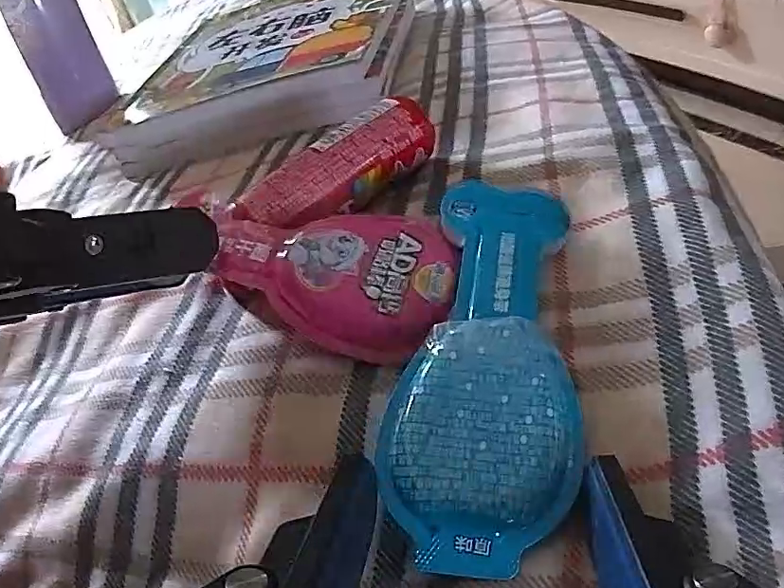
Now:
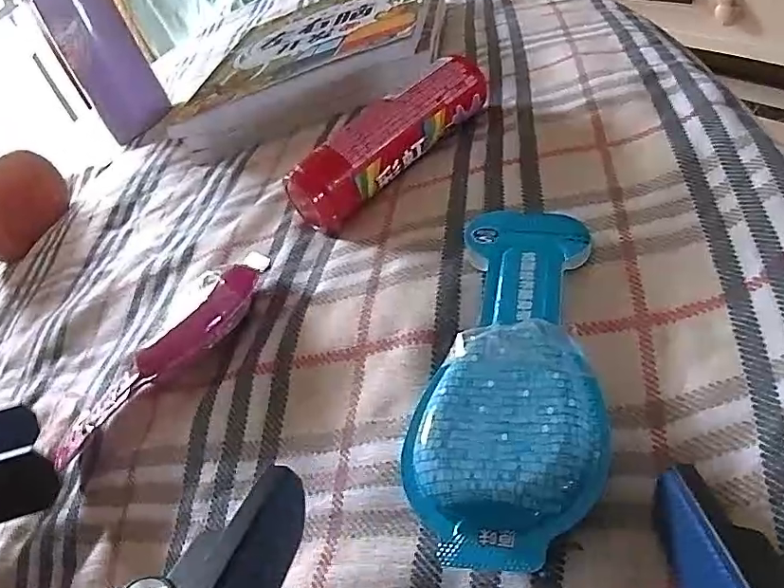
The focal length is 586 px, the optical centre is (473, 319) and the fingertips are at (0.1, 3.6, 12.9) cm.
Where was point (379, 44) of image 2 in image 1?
[326, 64]
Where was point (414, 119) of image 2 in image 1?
[344, 176]
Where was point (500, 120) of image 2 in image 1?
[443, 178]
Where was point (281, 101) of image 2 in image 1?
[213, 120]
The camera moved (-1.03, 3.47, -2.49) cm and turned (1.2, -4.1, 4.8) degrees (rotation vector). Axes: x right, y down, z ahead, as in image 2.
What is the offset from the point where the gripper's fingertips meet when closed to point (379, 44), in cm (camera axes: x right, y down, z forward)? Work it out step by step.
Same point in image 1: (326, 64)
Lens distortion: too large to triangulate
Depth ≈ 28.7 cm
Right of the camera ≈ -5.0 cm
Down from the camera ≈ -14.8 cm
Offset = (right, down, depth) - fingertips = (-5.0, -14.8, 28.7) - (0.1, 3.6, 12.9) = (-5.1, -18.4, 15.8) cm
Between the fingers? no
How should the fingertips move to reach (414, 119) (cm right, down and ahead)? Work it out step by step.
Same point in image 1: (344, 176)
Lens distortion: small
Without the rotation = (344, 176) rotated by (-1.2, 4.1, -4.8) degrees = (377, 200)
Parallax in y = 200 - 119 = 81 px
Pixels from centre = 200 - 319 = -119 px
Depth = (focal length × move down - pixels from centre × move ahead) / parallax = (586 × 3.47 - (-119) × (-2.49)) / 81 = (2033.42 - 296.31) / 81 = 1737.11 / 81 = 21.4 cm
Right of the camera ≈ -2.2 cm
Down from the camera ≈ -7.7 cm
Offset = (right, down, depth) - fingertips = (-2.2, -7.7, 21.4) - (0.1, 3.6, 12.9) = (-2.3, -11.3, 8.5) cm
Between the fingers? no
